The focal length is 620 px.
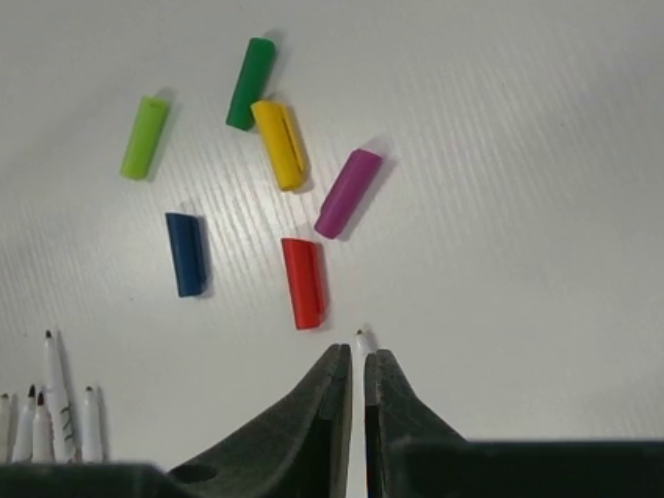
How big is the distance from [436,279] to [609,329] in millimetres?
72

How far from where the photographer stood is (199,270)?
30.4cm

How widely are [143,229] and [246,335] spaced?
0.261 feet

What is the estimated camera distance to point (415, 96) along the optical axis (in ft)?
0.86

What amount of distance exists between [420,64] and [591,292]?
0.12 metres

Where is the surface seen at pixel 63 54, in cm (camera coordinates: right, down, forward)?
(-14.3, -10.4, 34.6)

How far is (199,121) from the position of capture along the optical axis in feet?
1.01

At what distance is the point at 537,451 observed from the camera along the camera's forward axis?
0.04 metres

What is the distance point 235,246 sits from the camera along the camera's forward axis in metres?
0.30

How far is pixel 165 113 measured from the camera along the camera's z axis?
314 mm

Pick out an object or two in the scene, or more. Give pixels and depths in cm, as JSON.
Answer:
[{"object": "red cap", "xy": [303, 282], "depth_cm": 27.4}]

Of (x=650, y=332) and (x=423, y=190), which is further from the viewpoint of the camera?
(x=423, y=190)

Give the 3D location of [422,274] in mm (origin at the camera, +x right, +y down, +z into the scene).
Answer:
(38, 11, 260)

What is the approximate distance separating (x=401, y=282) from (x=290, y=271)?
5.0 centimetres

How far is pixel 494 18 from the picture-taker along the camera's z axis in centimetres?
25.0

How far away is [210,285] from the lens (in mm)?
305

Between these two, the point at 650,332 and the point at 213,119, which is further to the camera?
the point at 213,119

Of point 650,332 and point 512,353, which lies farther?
point 512,353
